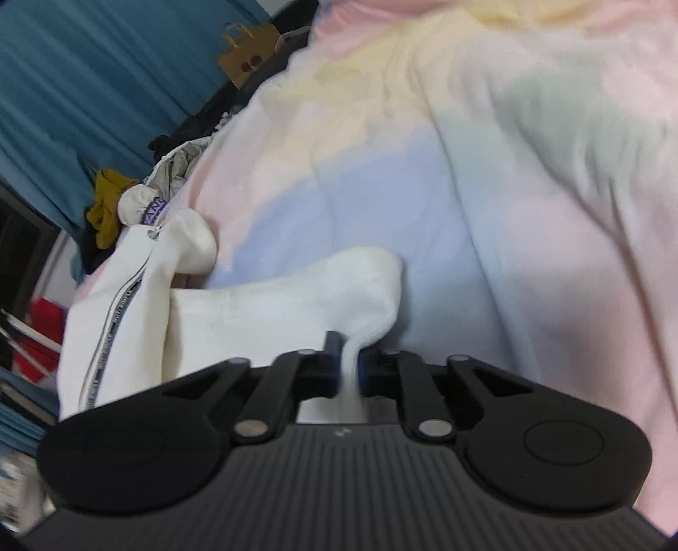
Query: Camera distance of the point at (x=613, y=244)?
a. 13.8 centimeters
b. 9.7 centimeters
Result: b. 9.7 centimeters
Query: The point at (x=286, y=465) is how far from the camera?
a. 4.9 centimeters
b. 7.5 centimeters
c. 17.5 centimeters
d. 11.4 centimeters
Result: a. 4.9 centimeters
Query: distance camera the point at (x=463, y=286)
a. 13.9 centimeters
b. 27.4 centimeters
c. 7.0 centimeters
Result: a. 13.9 centimeters
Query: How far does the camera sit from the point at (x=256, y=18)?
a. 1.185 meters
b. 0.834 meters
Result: a. 1.185 meters
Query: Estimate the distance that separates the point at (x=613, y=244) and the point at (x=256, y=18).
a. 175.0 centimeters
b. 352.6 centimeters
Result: a. 175.0 centimeters
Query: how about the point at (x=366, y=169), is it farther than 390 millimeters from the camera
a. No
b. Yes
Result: a. No
